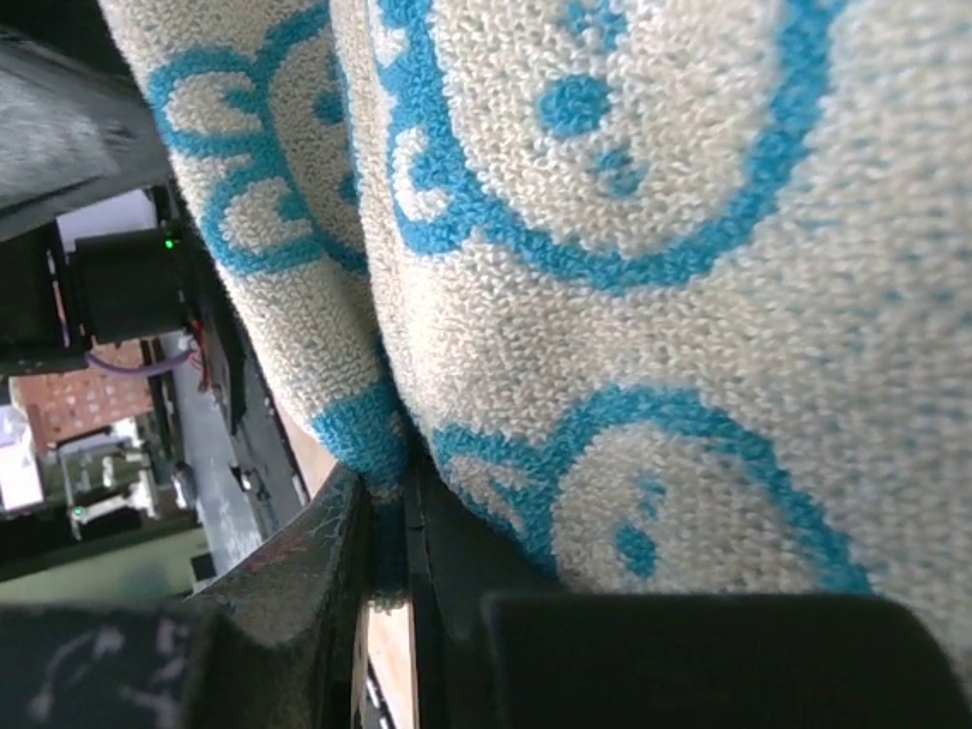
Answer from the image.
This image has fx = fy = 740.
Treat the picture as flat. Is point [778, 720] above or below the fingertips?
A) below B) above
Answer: A)
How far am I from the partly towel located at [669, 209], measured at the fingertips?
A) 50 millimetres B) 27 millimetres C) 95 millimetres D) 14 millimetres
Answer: C)
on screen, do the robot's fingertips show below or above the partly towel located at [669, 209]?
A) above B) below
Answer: B)
